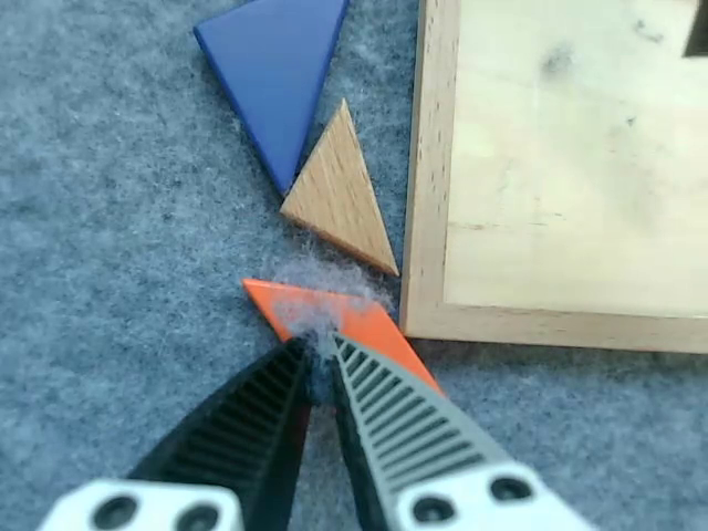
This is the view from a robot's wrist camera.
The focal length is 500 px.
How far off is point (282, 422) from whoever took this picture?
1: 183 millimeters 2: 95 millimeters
2
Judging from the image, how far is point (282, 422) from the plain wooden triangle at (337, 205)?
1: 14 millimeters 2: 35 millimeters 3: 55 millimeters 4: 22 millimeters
3
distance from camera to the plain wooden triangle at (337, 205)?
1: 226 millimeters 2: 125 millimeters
2
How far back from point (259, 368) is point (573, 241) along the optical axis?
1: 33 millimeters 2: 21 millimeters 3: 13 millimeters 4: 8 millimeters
1
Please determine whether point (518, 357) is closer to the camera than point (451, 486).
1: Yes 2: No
2
